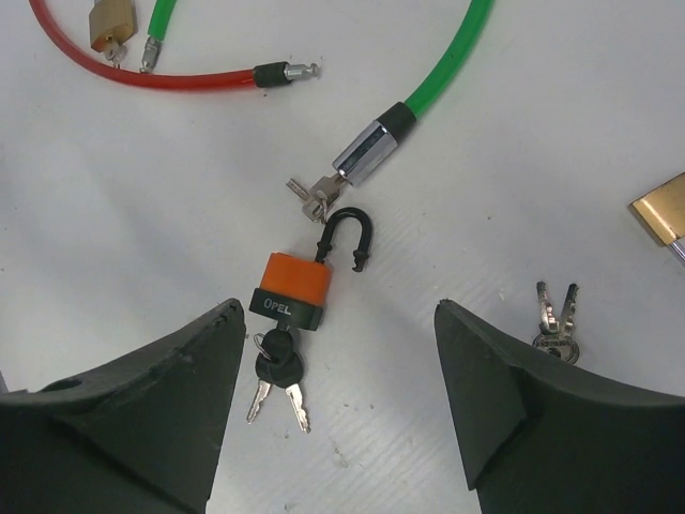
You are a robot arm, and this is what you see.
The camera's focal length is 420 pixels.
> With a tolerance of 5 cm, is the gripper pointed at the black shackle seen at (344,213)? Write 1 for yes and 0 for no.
0
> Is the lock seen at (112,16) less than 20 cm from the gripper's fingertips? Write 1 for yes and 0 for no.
0
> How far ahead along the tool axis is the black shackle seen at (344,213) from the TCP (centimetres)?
The black shackle seen at (344,213): 11.6 cm.
